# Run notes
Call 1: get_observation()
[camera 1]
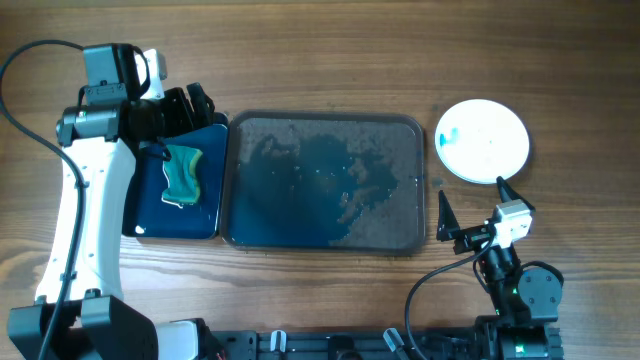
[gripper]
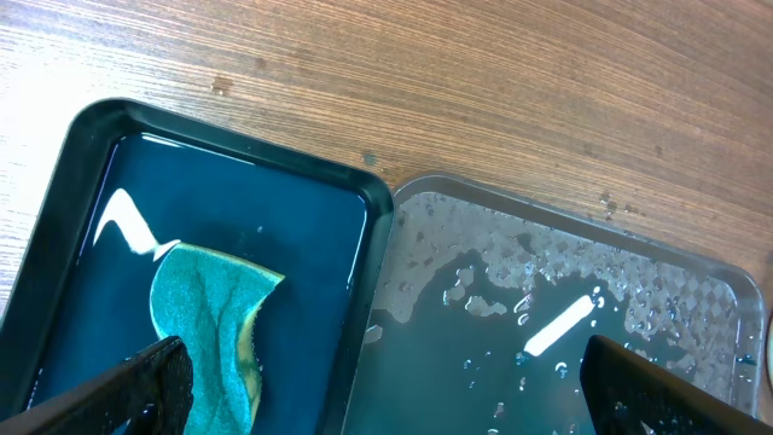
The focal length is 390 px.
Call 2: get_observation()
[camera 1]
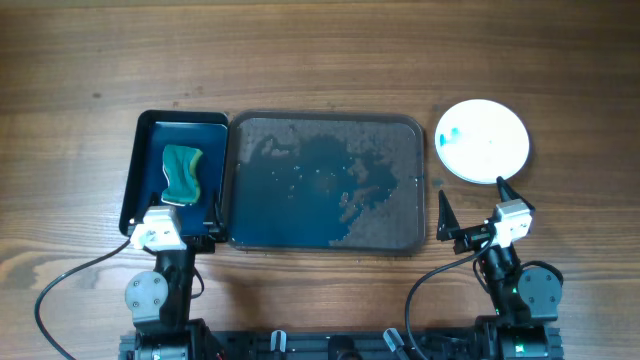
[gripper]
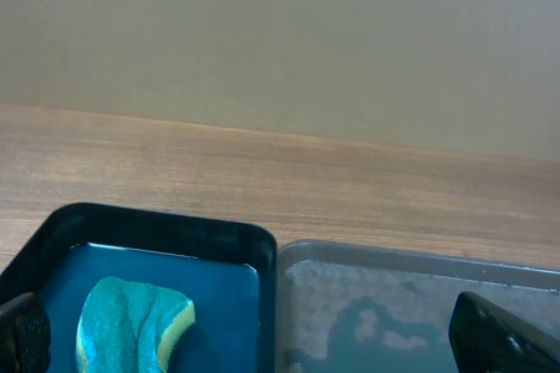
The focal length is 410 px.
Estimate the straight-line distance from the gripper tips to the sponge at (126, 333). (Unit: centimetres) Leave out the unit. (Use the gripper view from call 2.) 18.0
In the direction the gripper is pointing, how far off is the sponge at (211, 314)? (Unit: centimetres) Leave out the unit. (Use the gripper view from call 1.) 10.7
